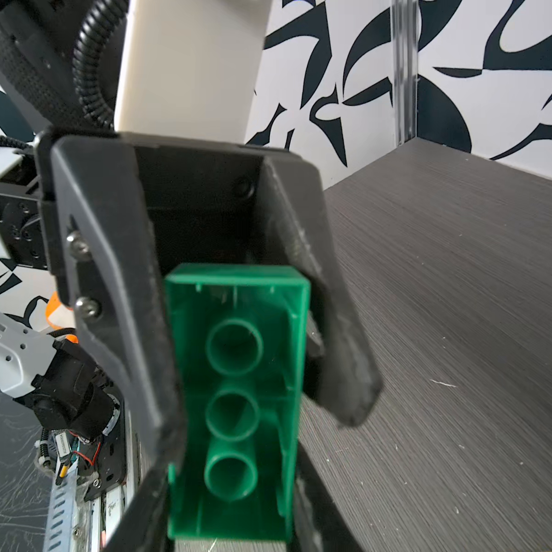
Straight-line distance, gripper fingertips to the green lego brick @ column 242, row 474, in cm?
1.6 cm.
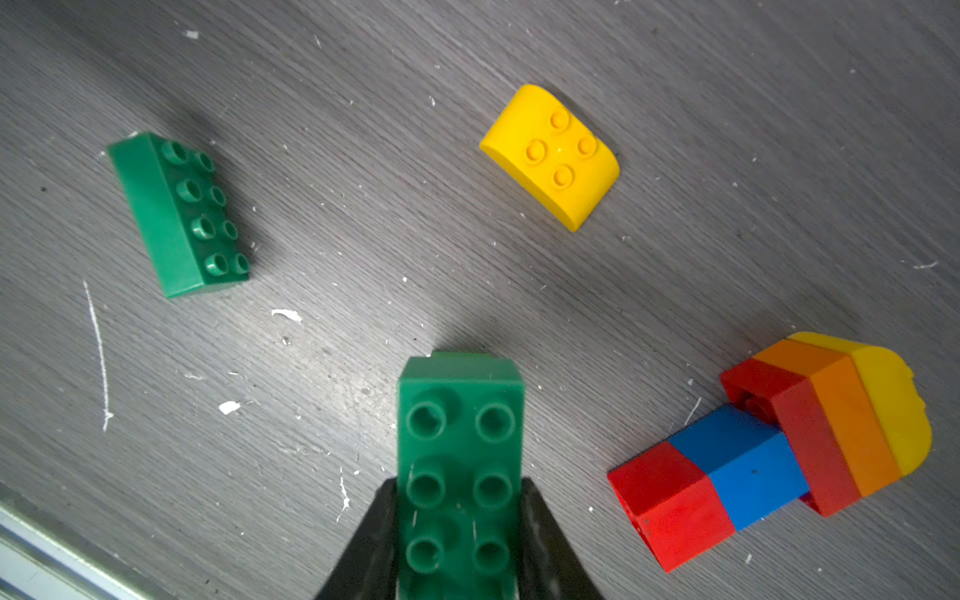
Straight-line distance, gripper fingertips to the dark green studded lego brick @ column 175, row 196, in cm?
16.2 cm.
